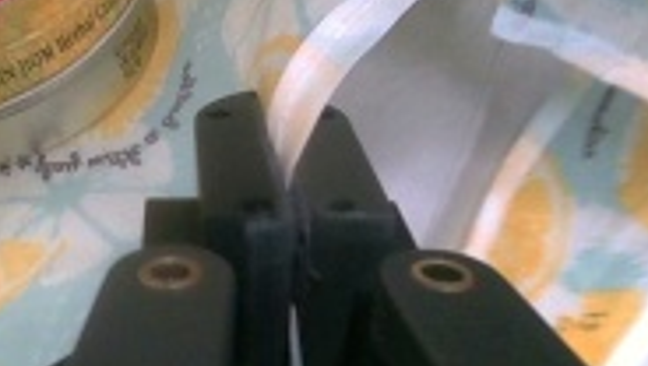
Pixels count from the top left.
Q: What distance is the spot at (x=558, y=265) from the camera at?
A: It's roughly 19.5 centimeters from the lens.
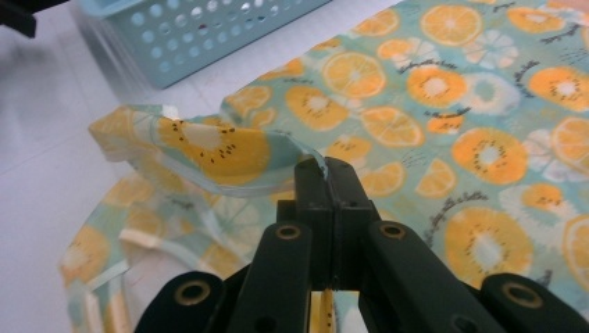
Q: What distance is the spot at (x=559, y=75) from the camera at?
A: It's roughly 23.2 centimeters from the lens.
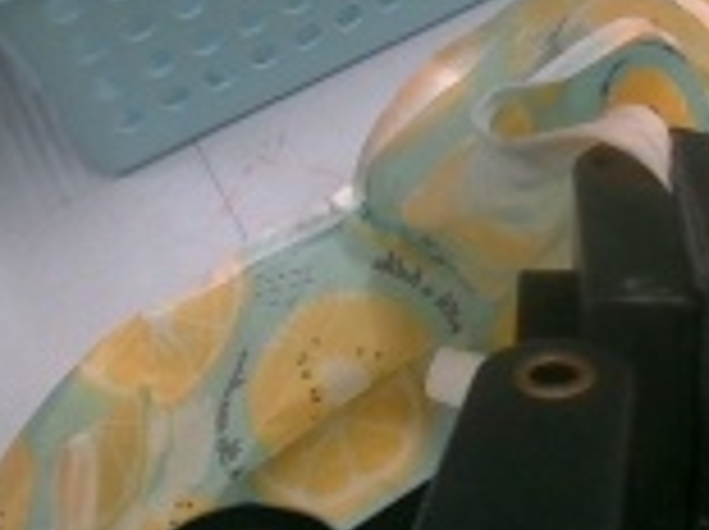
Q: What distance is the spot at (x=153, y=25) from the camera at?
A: It's roughly 29.2 centimeters from the lens.
